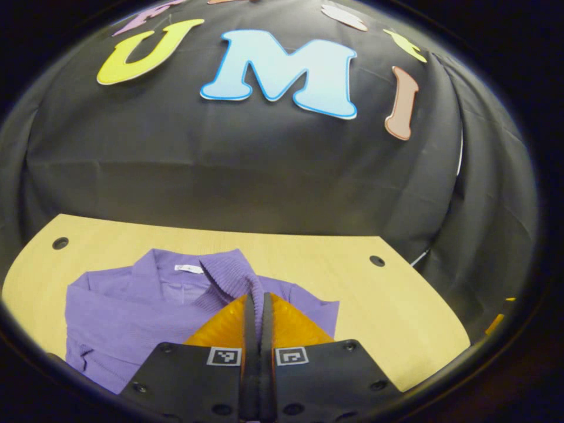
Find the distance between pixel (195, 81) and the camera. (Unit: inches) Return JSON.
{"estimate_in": 13}
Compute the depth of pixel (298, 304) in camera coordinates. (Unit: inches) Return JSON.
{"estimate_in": 12}
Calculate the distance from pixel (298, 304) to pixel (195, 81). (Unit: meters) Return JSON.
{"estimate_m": 0.61}
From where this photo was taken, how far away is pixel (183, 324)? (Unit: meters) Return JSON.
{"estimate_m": 0.18}
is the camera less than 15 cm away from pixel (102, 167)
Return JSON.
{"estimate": false}
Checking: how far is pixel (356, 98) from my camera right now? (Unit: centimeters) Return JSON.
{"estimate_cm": 41}
